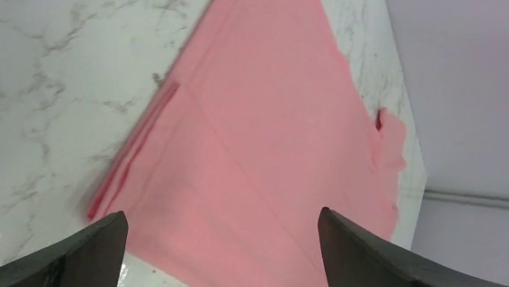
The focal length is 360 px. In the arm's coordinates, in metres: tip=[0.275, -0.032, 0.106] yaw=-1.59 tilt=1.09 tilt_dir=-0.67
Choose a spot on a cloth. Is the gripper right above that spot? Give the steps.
Cloth: pixel (257, 135)
Spot straight below the gripper: (98, 197)
Error right in the image ~ 0.163 m
Error up in the image ~ 0.039 m
Image right, in the arm's axes = (cos(yaw), sin(yaw)) = (cos(-1.59), sin(-1.59)) = (-0.019, -1.000)
Image up, in the arm's axes = (-sin(yaw), cos(yaw)) = (1.000, -0.019)
Move = error right * image right + error up * image up = 0.163 * (-0.019, -1.000) + 0.039 * (1.000, -0.019) = (0.036, -0.164) m
New position = tip + move = (0.275, -0.032) + (0.036, -0.164) = (0.311, -0.196) m
Distance to move = sqrt(0.036**2 + (-0.164)**2) = 0.168 m
Lined up (within 0.02 m)? 0.168 >= 0.02, so no
